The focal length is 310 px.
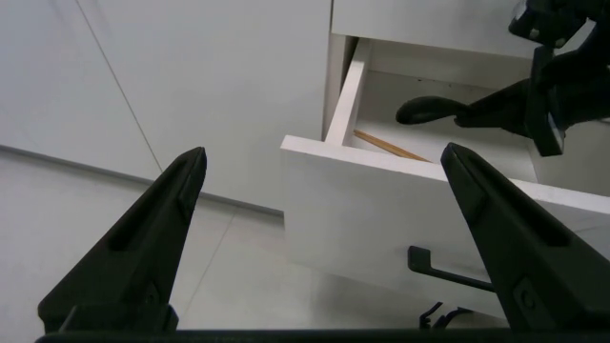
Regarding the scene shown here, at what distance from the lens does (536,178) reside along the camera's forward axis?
1.564ft

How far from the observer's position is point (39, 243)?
790 millimetres

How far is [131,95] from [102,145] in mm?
216

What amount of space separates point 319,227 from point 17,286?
0.809 metres

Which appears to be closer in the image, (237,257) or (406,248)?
(406,248)

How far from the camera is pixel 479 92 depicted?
2.026 feet

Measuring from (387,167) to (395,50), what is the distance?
444 mm

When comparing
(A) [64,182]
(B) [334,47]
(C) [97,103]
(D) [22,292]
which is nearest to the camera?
(B) [334,47]

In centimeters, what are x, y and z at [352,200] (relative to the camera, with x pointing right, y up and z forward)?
(4.7, -2.4, 29.4)

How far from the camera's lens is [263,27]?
420mm

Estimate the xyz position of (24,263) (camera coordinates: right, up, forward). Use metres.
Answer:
(-0.681, -0.216, 0.759)

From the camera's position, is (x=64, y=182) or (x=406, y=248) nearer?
(x=406, y=248)

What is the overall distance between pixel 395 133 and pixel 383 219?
0.272 metres

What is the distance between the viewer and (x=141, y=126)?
635 millimetres

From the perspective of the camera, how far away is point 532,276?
0.079 metres

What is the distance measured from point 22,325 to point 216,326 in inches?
16.49

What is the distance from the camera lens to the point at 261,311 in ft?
2.234

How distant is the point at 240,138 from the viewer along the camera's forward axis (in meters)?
0.583

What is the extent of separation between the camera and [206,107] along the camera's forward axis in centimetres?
54.9

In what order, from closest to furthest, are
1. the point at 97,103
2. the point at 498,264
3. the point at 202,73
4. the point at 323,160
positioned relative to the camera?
the point at 498,264
the point at 323,160
the point at 202,73
the point at 97,103

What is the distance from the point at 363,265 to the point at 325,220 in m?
0.093

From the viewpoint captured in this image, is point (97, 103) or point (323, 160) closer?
point (323, 160)

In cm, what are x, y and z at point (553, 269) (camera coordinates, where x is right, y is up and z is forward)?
(5.9, -2.2, 7.2)
